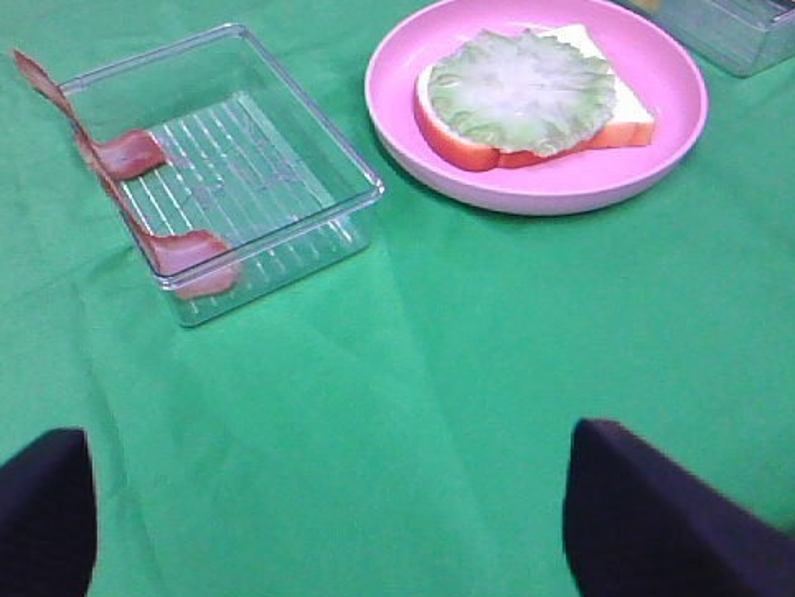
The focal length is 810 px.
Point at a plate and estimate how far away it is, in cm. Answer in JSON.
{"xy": [596, 178], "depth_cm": 49.7}
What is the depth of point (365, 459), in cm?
39.0
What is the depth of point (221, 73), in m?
0.563
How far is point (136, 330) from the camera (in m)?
0.447
